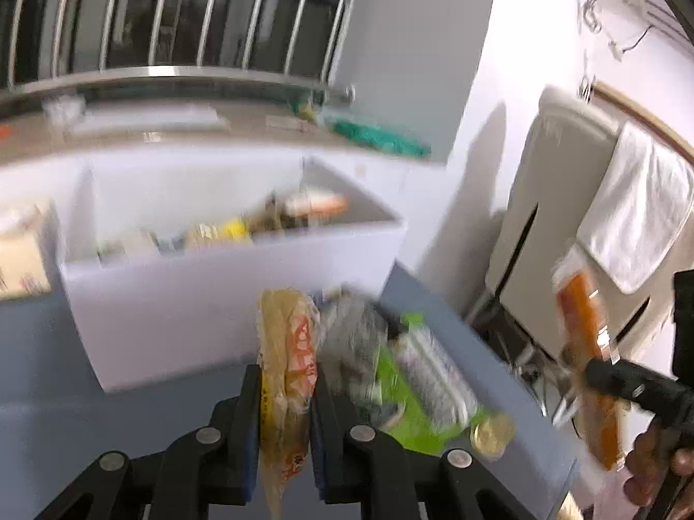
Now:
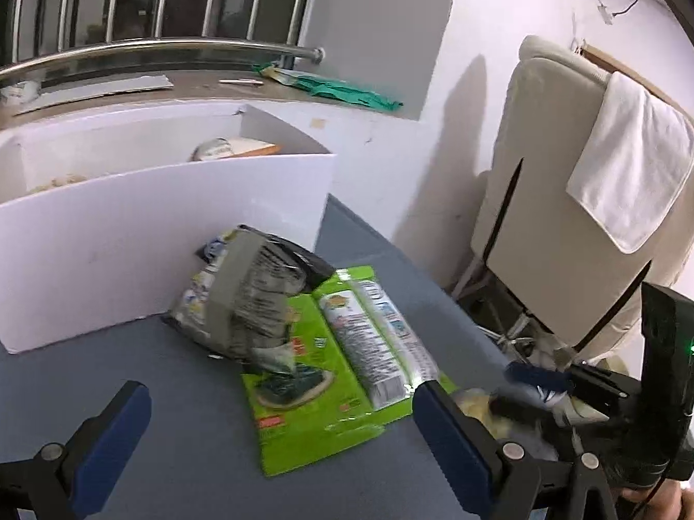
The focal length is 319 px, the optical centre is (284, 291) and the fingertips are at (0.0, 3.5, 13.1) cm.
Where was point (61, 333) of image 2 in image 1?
[162, 375]
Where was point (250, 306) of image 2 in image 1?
[353, 356]
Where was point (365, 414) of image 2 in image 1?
[430, 434]
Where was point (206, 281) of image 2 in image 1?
[320, 338]
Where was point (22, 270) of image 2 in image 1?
[143, 323]
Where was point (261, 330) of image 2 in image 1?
[360, 374]
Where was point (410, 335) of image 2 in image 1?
[456, 372]
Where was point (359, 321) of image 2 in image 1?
[418, 361]
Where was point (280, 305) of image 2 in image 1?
[375, 355]
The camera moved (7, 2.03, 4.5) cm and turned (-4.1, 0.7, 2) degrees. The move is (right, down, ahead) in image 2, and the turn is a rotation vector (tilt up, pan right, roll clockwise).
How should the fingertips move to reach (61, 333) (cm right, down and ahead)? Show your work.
In image 1: (162, 375)
Lens distortion: too large to triangulate
Depth by eye ~ 19.5 cm
Right of the camera ~ -16.7 cm
Down from the camera ~ 3.2 cm
From the fingertips = (right, down, depth) - fingertips = (-16.7, 3.2, 19.5) - (0.0, 3.5, 13.1) = (-16.7, -0.3, 6.4) cm
Would the fingertips close on that exact spot? no
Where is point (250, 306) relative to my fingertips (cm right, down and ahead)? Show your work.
In image 1: (353, 356)
Lens distortion: small
With the camera's turn undone = (353, 356) rotated by (4.1, -0.7, -2) degrees = (350, 330)
Parallax in x = 350 - 250 = 100 px
Pixels from centre = 350 - 284 = 66 px
Depth = (focal length * move right - pixels from centre * move ahead) / parallax = (319 * 7 - 66 * 4.5) / 100 = (2233 - 297) / 100 = 1936 / 100 = 19.4 cm
Right of the camera = (x - centre x) * depth / focal length = (250 - 284) * 19.4 / 319 = -2.1 cm
Down from the camera = (y - centre y) * depth / focal length = (306 - 291) * 19.4 / 319 = 0.9 cm
From the fingertips = (right, down, depth) - fingertips = (-2.1, 0.9, 19.4) - (0.0, 3.5, 13.1) = (-2.1, -2.6, 6.3) cm
Would the fingertips close on that exact spot? no
